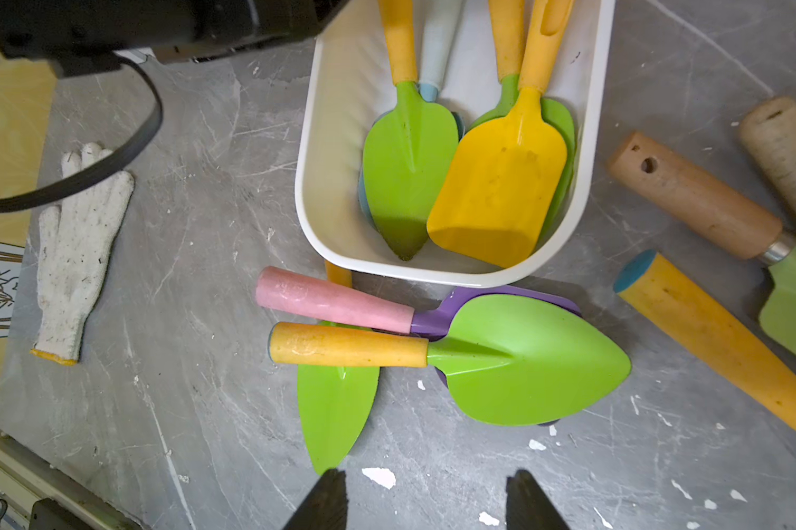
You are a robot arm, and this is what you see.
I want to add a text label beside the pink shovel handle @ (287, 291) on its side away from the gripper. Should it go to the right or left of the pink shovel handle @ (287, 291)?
left
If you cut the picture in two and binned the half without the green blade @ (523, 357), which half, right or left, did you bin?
left
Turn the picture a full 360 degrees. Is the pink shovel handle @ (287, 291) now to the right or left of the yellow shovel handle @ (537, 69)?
left
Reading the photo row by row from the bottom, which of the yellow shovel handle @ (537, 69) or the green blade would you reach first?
the green blade
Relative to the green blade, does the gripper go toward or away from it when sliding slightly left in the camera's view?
away from
